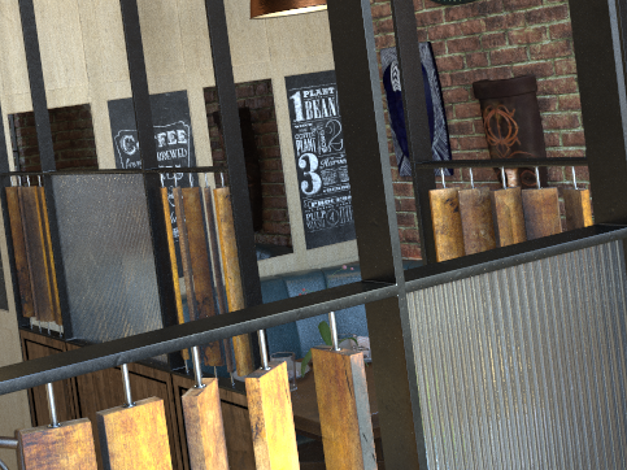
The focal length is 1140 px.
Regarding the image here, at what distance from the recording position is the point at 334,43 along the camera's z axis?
1.13m

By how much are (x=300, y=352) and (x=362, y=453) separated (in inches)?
146

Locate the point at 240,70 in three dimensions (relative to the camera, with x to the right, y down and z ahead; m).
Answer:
(-0.30, -0.70, 4.88)

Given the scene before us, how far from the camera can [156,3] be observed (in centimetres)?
462

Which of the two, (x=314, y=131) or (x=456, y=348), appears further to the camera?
(x=314, y=131)

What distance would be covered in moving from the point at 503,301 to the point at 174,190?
2.05m

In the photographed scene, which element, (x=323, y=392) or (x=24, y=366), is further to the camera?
(x=323, y=392)

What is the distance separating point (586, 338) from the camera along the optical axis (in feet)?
4.28

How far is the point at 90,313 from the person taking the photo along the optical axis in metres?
3.83

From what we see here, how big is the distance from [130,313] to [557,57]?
6.15 ft

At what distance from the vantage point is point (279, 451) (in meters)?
1.07

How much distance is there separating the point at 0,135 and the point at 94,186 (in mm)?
776

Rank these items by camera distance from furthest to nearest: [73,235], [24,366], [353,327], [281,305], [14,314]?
[353,327] → [14,314] → [73,235] → [281,305] → [24,366]

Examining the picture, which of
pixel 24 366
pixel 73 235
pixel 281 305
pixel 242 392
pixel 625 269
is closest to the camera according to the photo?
pixel 24 366

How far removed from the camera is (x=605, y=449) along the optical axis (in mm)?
1327

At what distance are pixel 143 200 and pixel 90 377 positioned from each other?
79cm

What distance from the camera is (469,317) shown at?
1.20m

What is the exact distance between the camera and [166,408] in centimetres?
346

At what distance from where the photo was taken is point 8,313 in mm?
4365

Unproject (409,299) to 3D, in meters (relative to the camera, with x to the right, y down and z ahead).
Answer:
(0.09, 0.06, 1.16)

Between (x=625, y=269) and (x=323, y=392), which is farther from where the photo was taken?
(x=625, y=269)

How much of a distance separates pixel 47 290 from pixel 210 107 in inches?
45.7

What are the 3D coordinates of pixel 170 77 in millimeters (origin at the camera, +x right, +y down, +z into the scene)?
(-577, -646, 4670)
